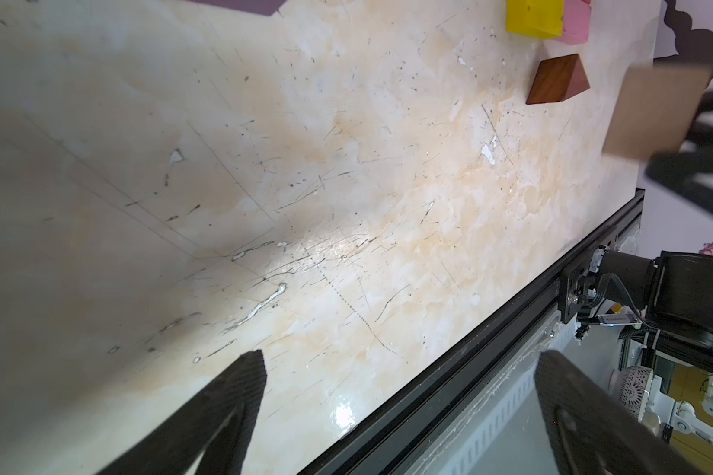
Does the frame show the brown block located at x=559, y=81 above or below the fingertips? Above
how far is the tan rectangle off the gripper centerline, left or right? Right: 12.0cm
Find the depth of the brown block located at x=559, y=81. 22.9cm
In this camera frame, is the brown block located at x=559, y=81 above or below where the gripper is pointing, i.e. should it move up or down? Up
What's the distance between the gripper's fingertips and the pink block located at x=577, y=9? 29.9cm
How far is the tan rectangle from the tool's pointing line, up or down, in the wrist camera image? Up: 7.1cm
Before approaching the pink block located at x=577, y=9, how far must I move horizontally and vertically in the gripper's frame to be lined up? Right: 15.4cm, then up: 11.6cm
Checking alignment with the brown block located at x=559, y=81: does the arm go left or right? Right
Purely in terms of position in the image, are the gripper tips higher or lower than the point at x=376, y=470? Higher
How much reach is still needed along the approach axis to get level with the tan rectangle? 7.7cm
